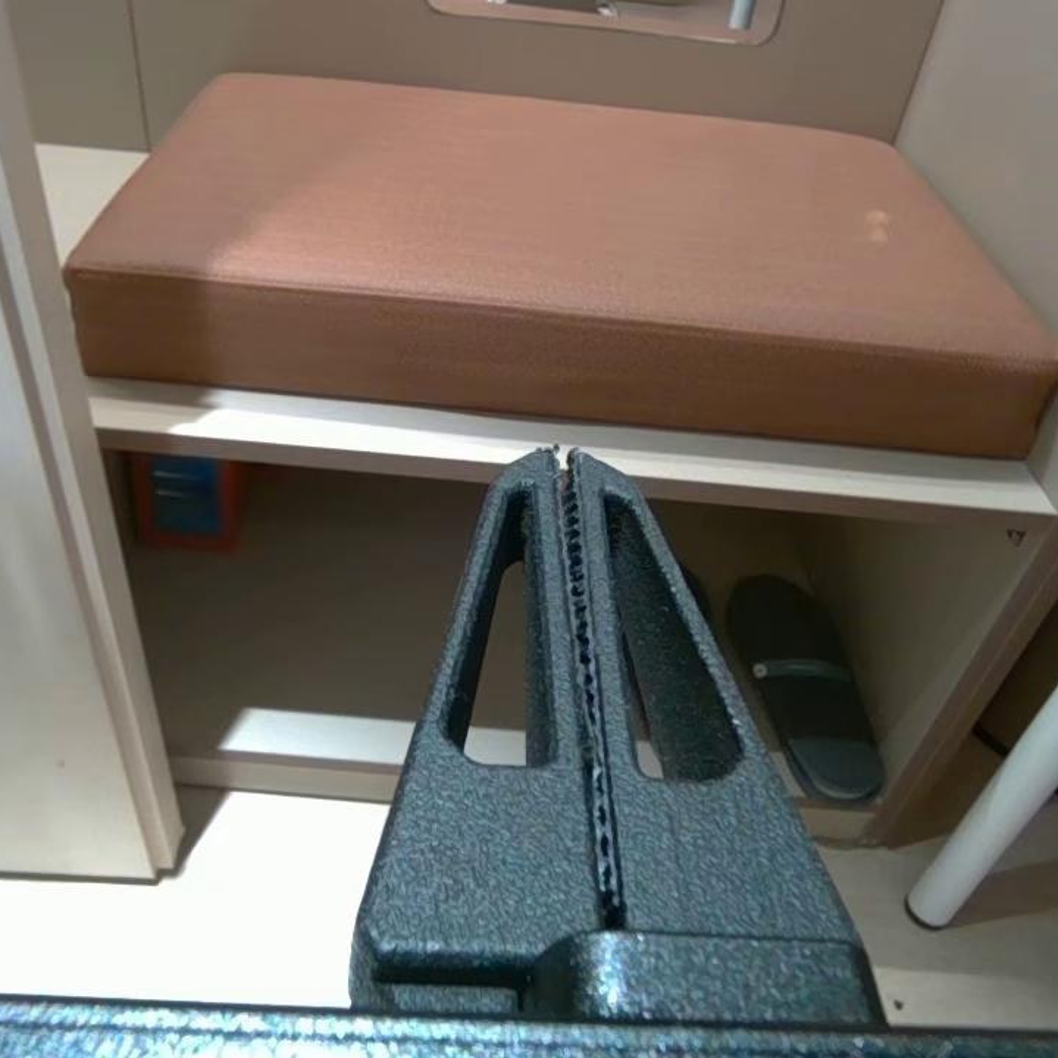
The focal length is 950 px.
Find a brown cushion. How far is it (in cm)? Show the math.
Location: (369, 240)
Endpoints: (100, 217), (1024, 302)
Span in the image = sqrt((1024 - 100)^2 + (302 - 217)^2) = 928 px
Real span: about 66.1 cm
Distance from the camera = focal length * real span / span in the image = 950 * 66.1 / 928 = 67.7 cm
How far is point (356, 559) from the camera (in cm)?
105.8
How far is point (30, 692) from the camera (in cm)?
66.8
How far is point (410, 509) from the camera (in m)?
1.121
